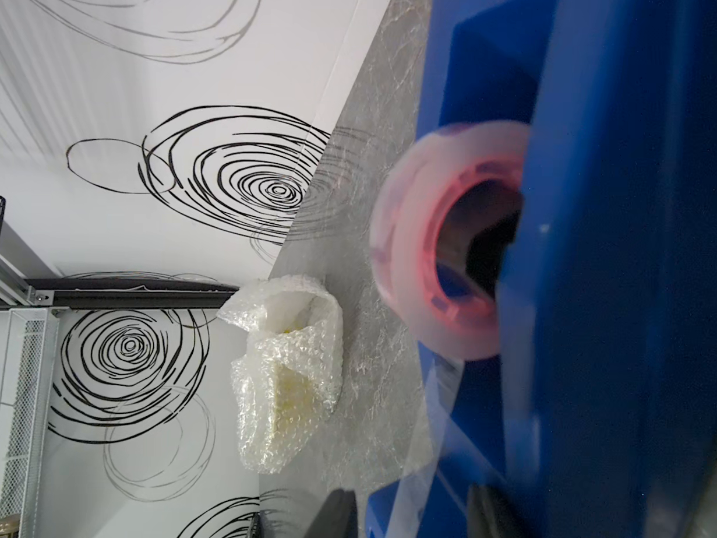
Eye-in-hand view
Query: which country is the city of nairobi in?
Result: kenya
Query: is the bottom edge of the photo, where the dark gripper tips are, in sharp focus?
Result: no, the dark gripper tips at the bottom edge look blurry.
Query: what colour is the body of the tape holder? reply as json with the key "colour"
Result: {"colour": "blue"}
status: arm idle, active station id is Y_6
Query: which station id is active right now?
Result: the active station id is Y_6.
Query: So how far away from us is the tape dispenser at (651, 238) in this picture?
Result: About 57 millimeters
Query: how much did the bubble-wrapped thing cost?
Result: i can't tell its price from a photo.
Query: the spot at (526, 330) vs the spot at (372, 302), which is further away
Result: The spot at (372, 302)
